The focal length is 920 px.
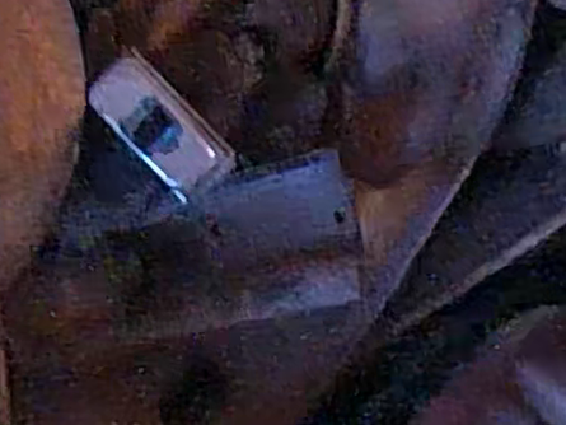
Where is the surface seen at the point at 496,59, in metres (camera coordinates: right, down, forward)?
(0.107, -0.077, 0.470)

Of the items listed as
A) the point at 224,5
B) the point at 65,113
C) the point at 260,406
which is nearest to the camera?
the point at 65,113

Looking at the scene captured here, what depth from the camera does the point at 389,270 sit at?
0.49 meters

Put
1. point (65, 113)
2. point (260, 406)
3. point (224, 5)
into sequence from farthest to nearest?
point (260, 406) → point (224, 5) → point (65, 113)

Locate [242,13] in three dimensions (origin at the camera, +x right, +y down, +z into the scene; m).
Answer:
(-0.020, -0.098, 0.455)

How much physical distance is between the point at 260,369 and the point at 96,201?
0.13m

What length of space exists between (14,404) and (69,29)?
0.21 meters

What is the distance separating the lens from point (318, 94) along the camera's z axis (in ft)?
1.54

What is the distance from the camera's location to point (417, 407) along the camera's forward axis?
498 millimetres

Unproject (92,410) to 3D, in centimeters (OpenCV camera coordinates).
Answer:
(-10.4, 10.8, 49.8)

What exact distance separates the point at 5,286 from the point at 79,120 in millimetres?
101

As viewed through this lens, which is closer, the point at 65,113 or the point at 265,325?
the point at 65,113

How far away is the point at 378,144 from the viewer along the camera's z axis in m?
0.48

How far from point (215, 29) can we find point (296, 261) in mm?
122

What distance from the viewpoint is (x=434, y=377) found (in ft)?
1.63

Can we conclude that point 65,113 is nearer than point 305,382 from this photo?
Yes

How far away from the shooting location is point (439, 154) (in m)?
0.48

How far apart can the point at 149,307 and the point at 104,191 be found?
75 millimetres

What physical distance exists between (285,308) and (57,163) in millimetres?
141

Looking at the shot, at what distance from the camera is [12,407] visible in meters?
0.49

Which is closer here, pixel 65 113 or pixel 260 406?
pixel 65 113

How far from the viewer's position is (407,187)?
0.48 metres

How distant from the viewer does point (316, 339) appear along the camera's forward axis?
0.49 metres
